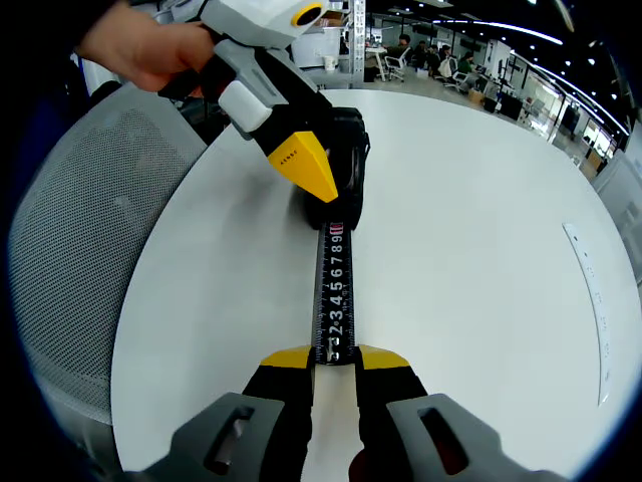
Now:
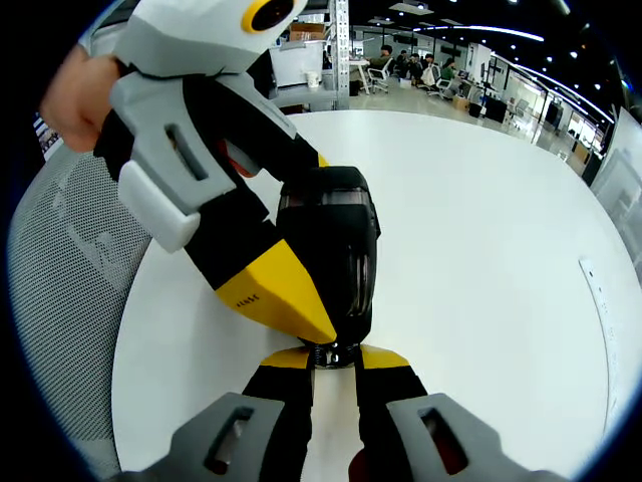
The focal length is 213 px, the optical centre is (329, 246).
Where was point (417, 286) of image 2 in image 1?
[405, 203]
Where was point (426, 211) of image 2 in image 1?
[417, 160]
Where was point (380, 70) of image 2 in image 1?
[397, 59]
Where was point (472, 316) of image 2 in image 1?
[452, 231]
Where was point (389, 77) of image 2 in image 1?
[406, 66]
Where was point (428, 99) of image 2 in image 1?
[444, 91]
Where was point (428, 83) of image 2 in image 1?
[445, 75]
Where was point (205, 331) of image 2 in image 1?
[234, 229]
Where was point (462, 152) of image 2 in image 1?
[458, 127]
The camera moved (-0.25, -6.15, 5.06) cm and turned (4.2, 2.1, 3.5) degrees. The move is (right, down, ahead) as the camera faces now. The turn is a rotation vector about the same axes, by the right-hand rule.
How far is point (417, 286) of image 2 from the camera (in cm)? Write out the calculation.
In image 1: (405, 203)
Lens distortion: too large to triangulate
Depth ≈ 14.9 cm
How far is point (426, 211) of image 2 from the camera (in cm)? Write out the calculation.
In image 1: (417, 160)
Lens distortion: too large to triangulate
Depth ≈ 19.8 cm
